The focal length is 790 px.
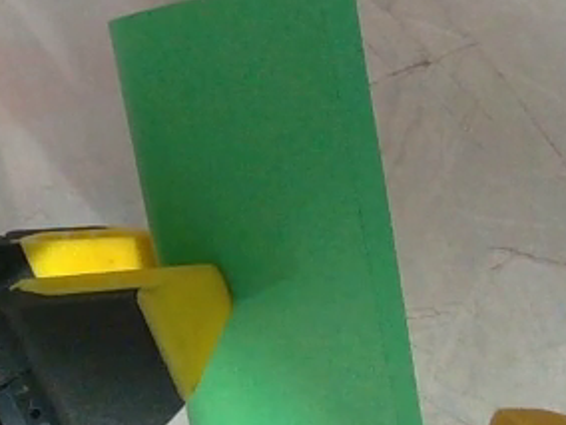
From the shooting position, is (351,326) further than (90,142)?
No

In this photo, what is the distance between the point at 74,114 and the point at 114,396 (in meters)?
0.157

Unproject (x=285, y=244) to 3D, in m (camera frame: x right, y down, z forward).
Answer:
(0.000, 0.009, 0.234)

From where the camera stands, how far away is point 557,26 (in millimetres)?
160

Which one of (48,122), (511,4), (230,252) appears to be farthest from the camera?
(48,122)

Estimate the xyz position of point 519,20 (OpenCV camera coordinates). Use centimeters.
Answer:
(4.7, -3.9, 16.5)

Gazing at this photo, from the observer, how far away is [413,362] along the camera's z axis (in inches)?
8.55

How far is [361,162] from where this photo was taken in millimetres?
209

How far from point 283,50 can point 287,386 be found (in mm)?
103

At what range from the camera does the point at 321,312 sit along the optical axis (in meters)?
0.232

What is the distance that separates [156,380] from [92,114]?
14.0 cm

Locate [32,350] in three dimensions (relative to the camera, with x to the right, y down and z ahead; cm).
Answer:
(-6.5, 3.6, 20.0)

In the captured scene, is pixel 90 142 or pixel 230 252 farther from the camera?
pixel 90 142

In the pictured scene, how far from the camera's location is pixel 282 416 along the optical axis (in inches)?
9.96

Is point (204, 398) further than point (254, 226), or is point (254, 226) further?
point (204, 398)

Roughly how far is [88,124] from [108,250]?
0.068m

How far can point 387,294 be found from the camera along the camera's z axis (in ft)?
0.709

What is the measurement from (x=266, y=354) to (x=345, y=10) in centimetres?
11.0

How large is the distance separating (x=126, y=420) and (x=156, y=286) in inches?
1.45

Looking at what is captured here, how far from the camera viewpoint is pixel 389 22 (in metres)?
0.189

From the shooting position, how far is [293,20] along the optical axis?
210 mm

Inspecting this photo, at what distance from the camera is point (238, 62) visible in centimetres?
22.9

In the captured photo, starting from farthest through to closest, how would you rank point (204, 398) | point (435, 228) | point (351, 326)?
point (204, 398) → point (351, 326) → point (435, 228)
